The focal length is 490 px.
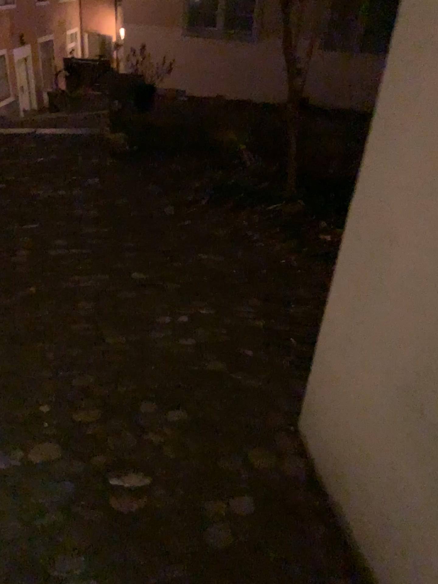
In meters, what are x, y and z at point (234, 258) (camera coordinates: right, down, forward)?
(0.11, -0.18, 3.15)

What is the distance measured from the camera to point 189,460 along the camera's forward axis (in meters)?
1.60

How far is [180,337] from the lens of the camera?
2242mm

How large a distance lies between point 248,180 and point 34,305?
2.65 meters

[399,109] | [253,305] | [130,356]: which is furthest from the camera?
[253,305]

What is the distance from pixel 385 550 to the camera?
1150 mm

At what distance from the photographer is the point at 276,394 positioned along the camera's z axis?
195cm

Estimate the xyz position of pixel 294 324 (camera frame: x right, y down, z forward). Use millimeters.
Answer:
(385, 193, 2457)

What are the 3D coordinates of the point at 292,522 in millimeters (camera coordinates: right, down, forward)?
(216, 692, 1420)

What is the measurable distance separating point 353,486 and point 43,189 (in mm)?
3593

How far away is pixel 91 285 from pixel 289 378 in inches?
47.4

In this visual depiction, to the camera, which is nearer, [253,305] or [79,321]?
[79,321]

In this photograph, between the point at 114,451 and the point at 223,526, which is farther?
the point at 114,451

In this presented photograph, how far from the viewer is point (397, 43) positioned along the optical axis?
3.45 feet

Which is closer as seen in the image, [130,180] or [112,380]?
[112,380]

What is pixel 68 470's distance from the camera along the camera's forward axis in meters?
1.51

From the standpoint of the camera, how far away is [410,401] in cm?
104

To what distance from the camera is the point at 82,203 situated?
12.6 ft

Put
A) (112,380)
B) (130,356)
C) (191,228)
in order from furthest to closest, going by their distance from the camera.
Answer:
(191,228) > (130,356) > (112,380)

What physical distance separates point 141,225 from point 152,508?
2.38 m

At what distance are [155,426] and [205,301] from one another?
3.16ft

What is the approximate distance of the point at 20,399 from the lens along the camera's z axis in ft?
5.83

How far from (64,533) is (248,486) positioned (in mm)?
555
